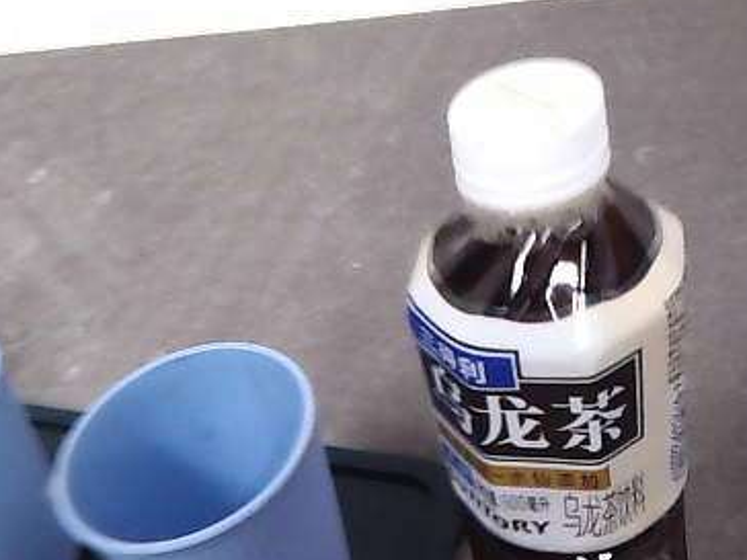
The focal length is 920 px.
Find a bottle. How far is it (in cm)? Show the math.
Position in the image: (544, 308)
Opposite edges: (432, 394), (683, 391)
Span in pixels = √((683 - 432)² + (394 - 391)²) = 251 px
Physical span ≈ 5.3 cm
Distance = focal length · physical span / span in pixels = 920 · 5.3 / 251 = 19.4 cm
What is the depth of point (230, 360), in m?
0.31
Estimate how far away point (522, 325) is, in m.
0.18
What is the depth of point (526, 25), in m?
0.62
